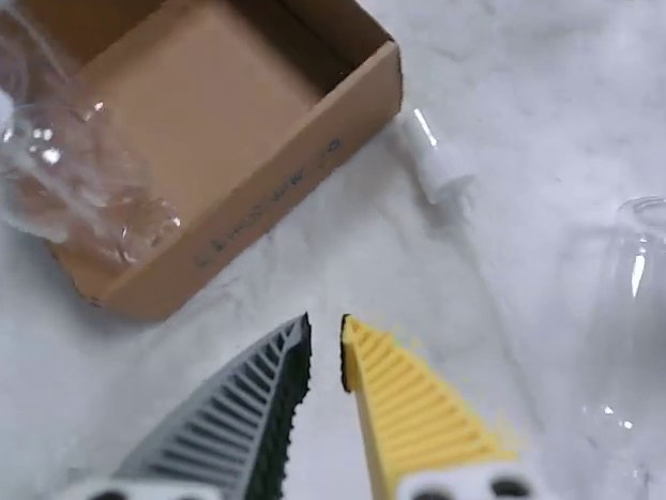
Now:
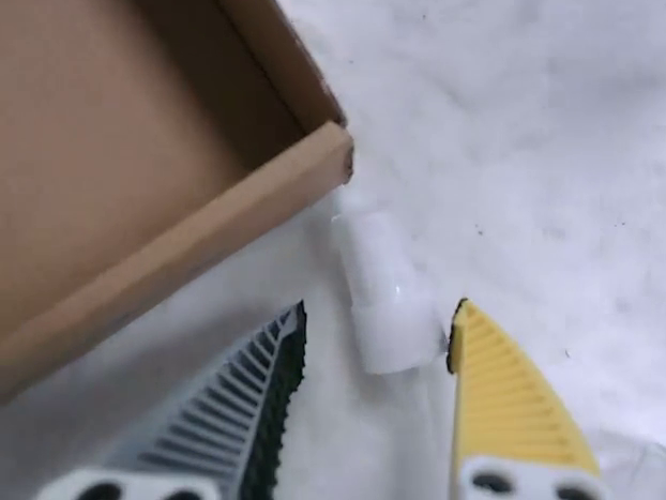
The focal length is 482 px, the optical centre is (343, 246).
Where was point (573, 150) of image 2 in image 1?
[540, 78]
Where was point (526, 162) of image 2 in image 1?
[511, 90]
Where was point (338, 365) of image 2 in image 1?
[416, 220]
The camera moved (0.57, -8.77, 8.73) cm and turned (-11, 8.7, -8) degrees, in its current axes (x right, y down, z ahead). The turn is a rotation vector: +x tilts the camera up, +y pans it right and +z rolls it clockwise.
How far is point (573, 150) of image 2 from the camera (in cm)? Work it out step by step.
Same point in image 1: (540, 78)
Lens distortion: small
Corrected for the turn = (540, 78) rotated by (11, -8.7, 8) degrees = (500, 4)
Shift in y = 4 - 150 = -146 px
Pixels from centre = 4 - 246 = -242 px
Depth = (focal length * move down - pixels from centre * move ahead) / shift = (482 * (-8.77) - (-242) * 8.73) / (-146) = (-4227.14 - (-2112.66)) / (-146) = -2114.48 / (-146) = 14.5 cm
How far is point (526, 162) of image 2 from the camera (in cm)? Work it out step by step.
Same point in image 1: (511, 90)
Lens distortion: small
Corrected for the turn = (511, 90) rotated by (11, -8.7, 8) degrees = (469, 11)
Shift in y = 11 - 162 = -151 px
Pixels from centre = 11 - 246 = -235 px
Depth = (focal length * move down - pixels from centre * move ahead) / shift = (482 * (-8.77) - (-235) * 8.73) / (-151) = (-4227.14 - (-2051.55)) / (-151) = -2175.59 / (-151) = 14.4 cm
